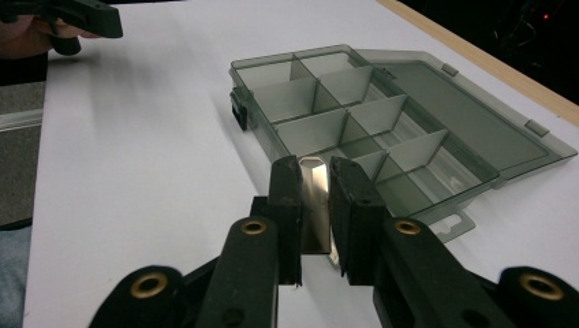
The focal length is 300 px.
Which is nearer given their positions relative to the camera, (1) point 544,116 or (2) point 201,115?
(2) point 201,115

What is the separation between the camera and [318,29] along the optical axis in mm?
431

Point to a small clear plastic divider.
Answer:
(313,198)

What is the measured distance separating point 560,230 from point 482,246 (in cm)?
7.3

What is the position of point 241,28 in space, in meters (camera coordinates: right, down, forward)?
(-0.066, -0.188, 0.411)

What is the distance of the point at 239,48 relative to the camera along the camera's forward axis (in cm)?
37.2

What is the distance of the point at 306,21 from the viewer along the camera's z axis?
1.465ft

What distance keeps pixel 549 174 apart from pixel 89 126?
41.4cm

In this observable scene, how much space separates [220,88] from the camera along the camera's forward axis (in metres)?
0.313

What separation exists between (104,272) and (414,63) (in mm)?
383

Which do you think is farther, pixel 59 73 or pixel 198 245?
pixel 59 73

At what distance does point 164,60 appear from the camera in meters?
0.339

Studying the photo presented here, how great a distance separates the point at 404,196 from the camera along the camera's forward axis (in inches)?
7.94

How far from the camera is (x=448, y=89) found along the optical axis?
34.4 centimetres

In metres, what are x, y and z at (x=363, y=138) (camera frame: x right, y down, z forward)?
(0.057, -0.019, 0.225)

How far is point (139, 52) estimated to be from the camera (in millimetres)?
346

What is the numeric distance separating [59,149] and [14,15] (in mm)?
96

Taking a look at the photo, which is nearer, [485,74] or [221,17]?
[485,74]
